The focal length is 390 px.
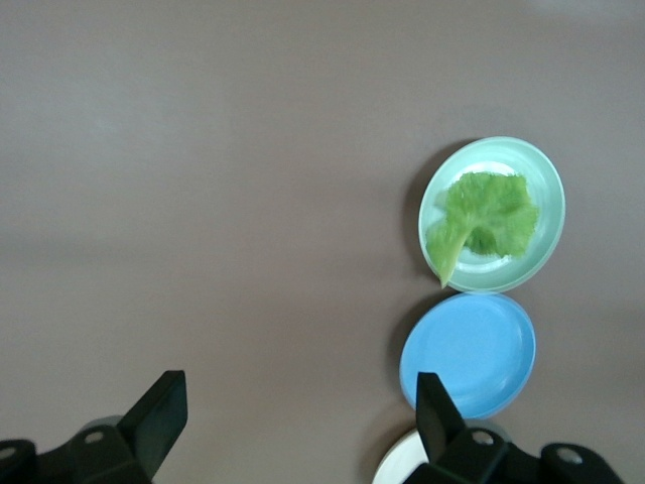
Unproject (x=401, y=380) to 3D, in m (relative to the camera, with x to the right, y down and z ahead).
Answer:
(0.103, 0.182, 0.528)

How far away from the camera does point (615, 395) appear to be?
617 mm

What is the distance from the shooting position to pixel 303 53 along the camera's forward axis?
17.46 inches

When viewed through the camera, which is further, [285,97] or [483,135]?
[483,135]

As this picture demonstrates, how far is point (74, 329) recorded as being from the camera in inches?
18.78

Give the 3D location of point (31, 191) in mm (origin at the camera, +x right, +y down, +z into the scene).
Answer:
(-331, -62, 436)

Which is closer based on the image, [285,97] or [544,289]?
[285,97]

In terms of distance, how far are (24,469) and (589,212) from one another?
63.2 cm

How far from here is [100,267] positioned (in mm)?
464

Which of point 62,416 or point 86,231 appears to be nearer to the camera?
point 86,231

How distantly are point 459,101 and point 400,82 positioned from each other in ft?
0.257

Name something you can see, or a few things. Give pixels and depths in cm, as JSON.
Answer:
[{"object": "beige plate", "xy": [396, 466], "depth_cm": 57.8}, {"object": "lettuce", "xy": [484, 216], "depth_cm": 49.7}, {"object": "mint plate", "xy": [545, 173], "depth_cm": 49.2}]

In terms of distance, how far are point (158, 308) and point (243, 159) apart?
0.212 m

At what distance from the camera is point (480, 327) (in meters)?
0.547

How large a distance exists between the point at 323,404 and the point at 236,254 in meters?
0.248

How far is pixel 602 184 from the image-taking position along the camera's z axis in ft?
1.742

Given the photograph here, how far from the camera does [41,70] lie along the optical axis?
0.411 metres

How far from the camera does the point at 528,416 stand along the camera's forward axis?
602 millimetres
